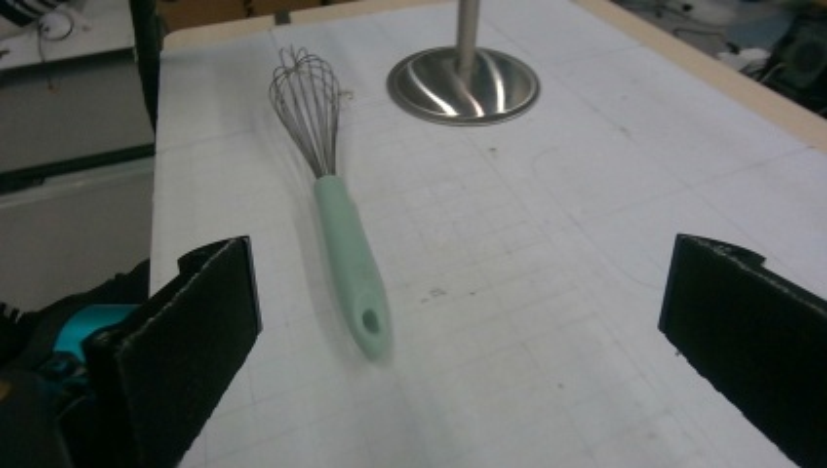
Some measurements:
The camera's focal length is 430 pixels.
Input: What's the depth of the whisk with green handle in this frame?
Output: 40.5 cm.
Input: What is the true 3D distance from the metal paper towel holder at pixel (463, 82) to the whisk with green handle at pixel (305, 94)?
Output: 15.0 cm.
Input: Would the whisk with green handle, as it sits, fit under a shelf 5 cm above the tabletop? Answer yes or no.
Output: Yes.
